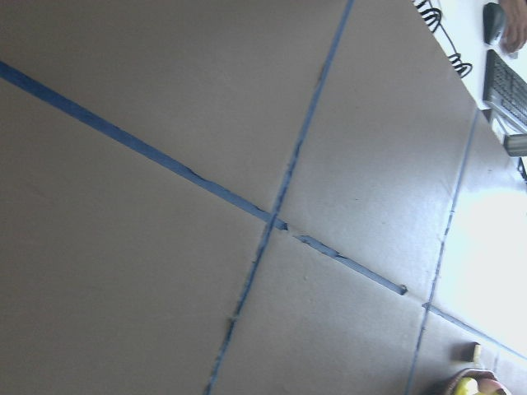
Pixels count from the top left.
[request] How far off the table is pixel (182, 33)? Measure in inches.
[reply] 0.0 inches.
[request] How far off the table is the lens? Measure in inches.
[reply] 12.6 inches.
